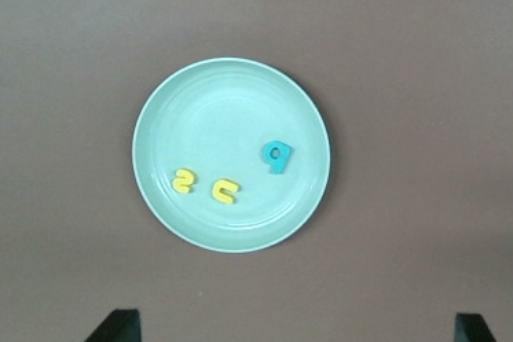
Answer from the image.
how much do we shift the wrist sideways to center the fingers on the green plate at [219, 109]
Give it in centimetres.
11 cm left.

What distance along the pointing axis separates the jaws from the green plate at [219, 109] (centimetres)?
Approx. 39 cm.

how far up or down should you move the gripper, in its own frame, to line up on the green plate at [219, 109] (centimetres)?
4 cm up.

